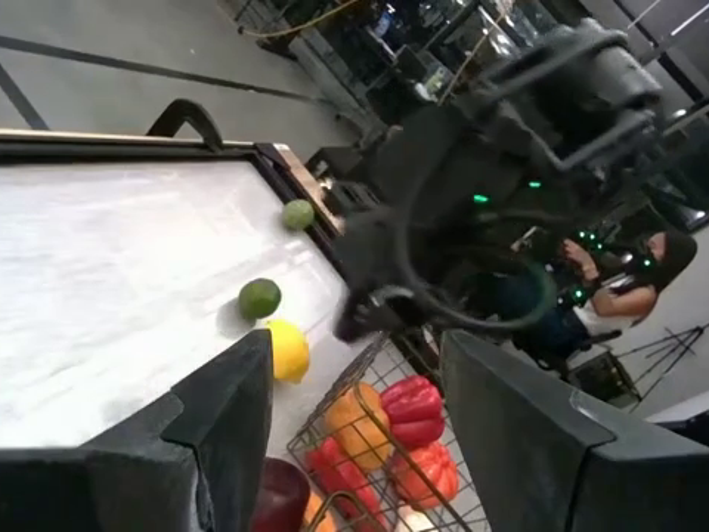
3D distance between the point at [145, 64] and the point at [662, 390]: 4.5 meters
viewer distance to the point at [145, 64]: 2.6 meters
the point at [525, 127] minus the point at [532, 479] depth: 0.2 meters
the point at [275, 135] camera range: 3.4 meters
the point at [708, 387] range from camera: 3.9 meters
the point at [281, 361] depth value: 0.5 meters
